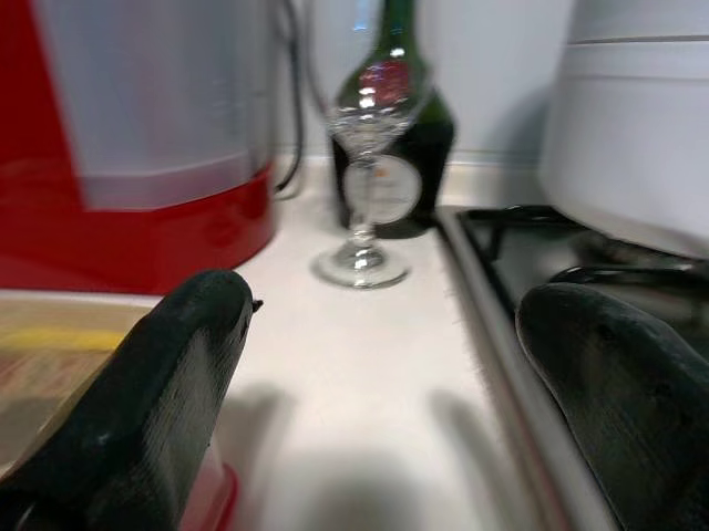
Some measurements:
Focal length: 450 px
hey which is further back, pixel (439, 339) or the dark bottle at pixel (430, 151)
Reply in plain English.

Comparing the dark bottle at pixel (430, 151) and pixel (439, 339), the more distant object is the dark bottle at pixel (430, 151).

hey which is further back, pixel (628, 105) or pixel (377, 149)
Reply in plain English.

Comparing pixel (377, 149) and pixel (628, 105), the more distant object is pixel (377, 149).

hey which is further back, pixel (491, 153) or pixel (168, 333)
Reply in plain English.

Comparing pixel (168, 333) and pixel (491, 153), the more distant object is pixel (491, 153).

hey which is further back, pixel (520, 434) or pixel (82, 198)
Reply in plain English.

Comparing pixel (82, 198) and pixel (520, 434), the more distant object is pixel (82, 198).

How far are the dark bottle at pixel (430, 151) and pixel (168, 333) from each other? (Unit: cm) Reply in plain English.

The direct distance between the dark bottle at pixel (430, 151) and pixel (168, 333) works out to 28.0 centimeters.

